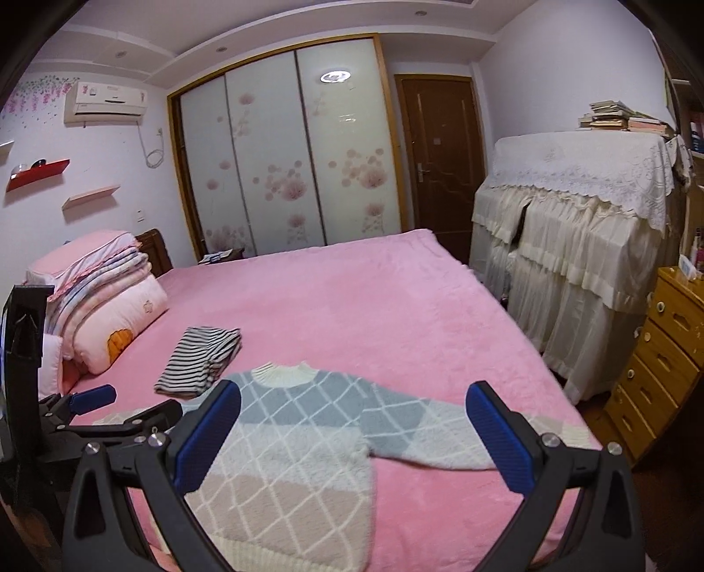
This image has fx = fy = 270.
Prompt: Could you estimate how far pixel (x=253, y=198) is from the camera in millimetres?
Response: 2288 mm

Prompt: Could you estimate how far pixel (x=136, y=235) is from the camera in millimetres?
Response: 1613 mm

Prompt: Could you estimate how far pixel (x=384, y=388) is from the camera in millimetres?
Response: 562 mm

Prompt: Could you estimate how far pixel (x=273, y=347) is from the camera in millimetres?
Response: 784 mm

